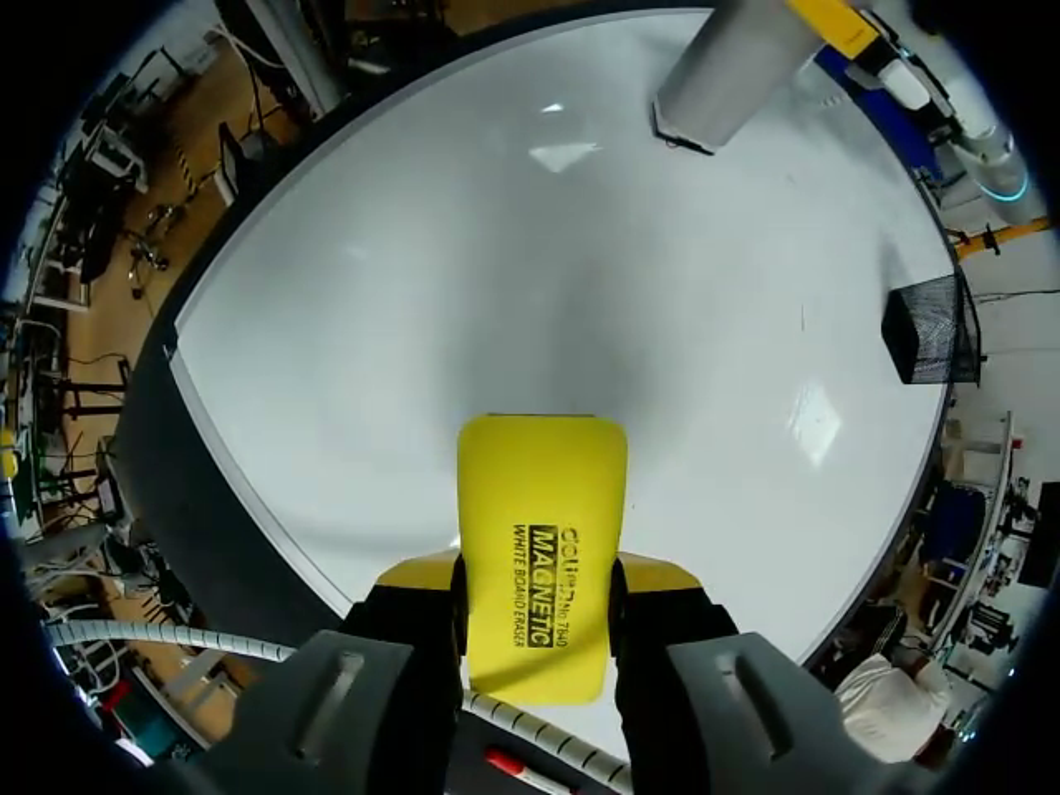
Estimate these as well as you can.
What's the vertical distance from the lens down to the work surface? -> 0.169 meters.
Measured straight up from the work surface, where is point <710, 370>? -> 0.000 meters.
